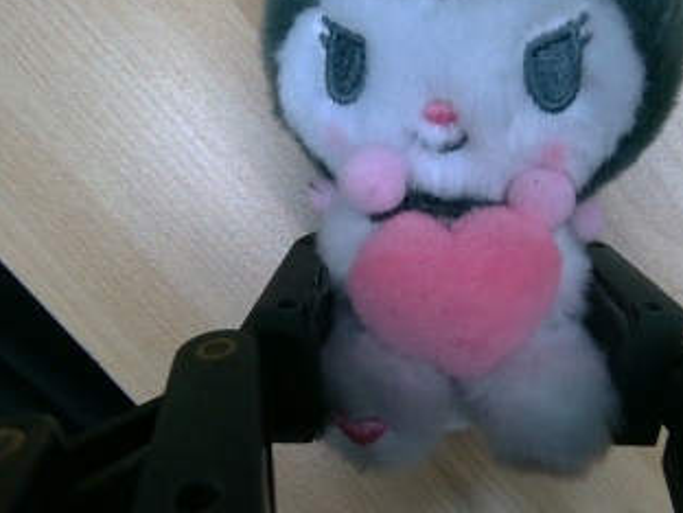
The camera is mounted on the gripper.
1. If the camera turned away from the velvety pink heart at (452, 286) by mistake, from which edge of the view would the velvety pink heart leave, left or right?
Right.
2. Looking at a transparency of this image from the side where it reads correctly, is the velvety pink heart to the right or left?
Right.
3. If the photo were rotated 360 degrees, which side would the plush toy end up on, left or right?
Right.
